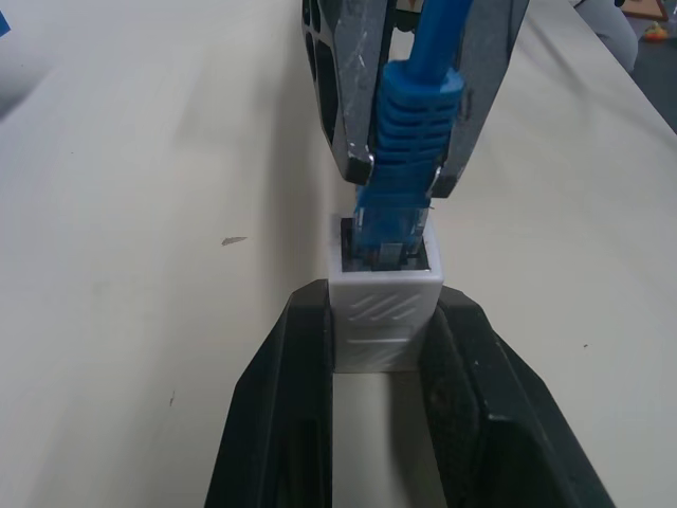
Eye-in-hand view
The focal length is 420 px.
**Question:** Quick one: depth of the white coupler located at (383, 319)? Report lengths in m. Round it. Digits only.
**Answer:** 0.08

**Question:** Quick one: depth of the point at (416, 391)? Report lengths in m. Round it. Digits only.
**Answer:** 0.09

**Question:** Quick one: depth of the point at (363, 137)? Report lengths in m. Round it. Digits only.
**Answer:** 0.06

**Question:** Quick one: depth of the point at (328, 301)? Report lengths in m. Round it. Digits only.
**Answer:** 0.08

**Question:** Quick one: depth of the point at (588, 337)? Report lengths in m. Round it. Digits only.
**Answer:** 0.10

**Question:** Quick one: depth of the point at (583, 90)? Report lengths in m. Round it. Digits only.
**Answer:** 0.19

